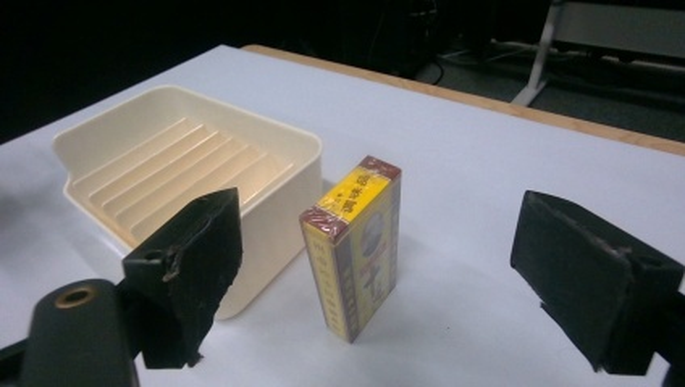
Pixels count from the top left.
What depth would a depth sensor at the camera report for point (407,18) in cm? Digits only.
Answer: 155.3
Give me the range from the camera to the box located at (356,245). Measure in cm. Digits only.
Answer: 18.4
